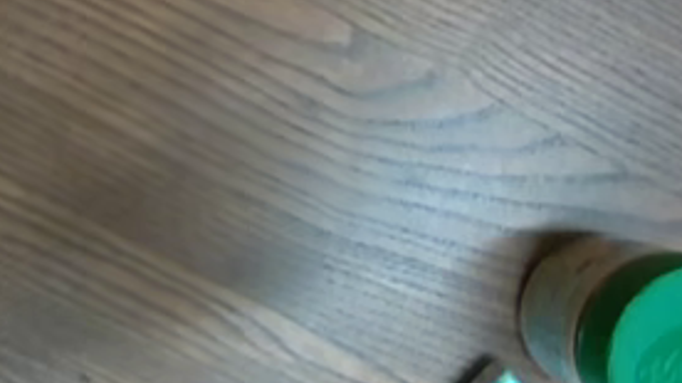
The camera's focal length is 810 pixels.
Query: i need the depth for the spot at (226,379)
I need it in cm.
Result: 34.1
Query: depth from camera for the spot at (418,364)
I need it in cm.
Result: 35.2
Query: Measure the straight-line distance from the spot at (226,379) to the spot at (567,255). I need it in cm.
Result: 15.1
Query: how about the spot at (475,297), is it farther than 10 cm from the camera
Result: yes
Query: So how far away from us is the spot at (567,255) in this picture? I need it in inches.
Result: 13.2
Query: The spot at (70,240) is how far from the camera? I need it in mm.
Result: 329
